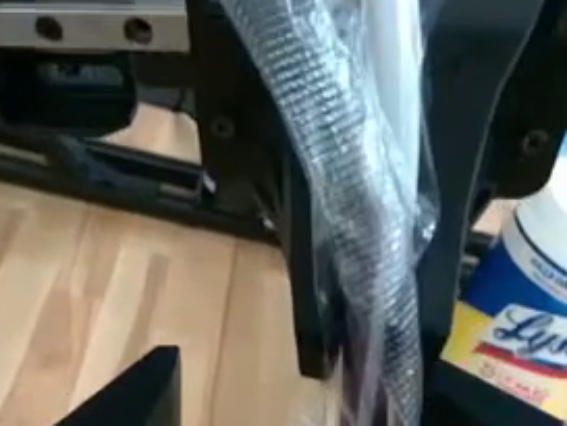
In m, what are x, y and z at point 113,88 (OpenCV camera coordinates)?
(-0.040, -0.029, 0.157)

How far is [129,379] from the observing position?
8.8 cm

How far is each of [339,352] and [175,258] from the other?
0.510 m

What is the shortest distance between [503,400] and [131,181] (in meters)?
0.554

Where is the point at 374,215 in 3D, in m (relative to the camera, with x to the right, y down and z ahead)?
(0.010, 0.000, 0.075)

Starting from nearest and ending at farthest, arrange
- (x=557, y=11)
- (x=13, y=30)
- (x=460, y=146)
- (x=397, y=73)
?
(x=397, y=73) → (x=460, y=146) → (x=557, y=11) → (x=13, y=30)

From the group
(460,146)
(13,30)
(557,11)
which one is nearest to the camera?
(460,146)

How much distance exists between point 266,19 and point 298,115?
0.011 m

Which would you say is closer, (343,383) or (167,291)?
(343,383)

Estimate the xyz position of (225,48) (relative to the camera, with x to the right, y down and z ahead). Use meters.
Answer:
(-0.011, -0.030, 0.126)

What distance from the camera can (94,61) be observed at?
0.500ft

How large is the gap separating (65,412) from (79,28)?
36.4 cm

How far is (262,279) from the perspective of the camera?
59.0 centimetres

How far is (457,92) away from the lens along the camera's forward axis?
0.323ft

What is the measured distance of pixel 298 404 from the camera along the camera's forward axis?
19.68 inches

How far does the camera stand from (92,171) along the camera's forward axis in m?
0.599

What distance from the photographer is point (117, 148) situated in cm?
64.2

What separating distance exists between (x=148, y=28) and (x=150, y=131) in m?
0.567

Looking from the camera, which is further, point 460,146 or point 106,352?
point 106,352

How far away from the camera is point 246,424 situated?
18.67 inches

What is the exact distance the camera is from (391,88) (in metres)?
0.074

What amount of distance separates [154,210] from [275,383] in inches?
7.81

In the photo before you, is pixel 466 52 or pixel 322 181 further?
pixel 466 52
